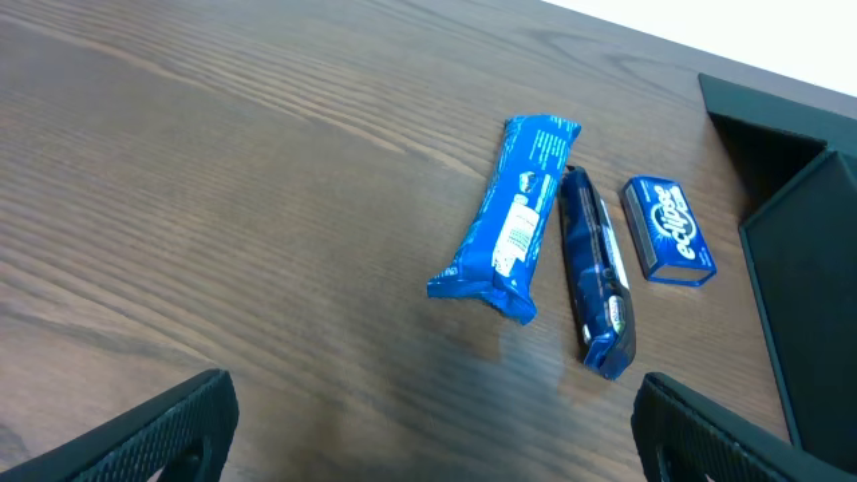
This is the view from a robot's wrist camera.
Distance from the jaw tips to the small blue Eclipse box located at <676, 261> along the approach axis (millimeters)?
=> 162 millimeters.
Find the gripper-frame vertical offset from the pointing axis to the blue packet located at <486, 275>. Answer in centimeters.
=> Down 3.9 centimeters.
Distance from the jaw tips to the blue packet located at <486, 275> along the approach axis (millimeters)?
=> 117 millimeters.
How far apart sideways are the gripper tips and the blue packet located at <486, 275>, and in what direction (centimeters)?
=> Right 2.8 centimeters.
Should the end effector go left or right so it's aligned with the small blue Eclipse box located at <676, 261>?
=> Right.
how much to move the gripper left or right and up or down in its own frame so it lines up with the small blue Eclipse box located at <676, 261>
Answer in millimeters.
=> Right 151 millimeters, down 56 millimeters.
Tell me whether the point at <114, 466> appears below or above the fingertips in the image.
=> Below.
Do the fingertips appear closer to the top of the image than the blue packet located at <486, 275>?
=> No.
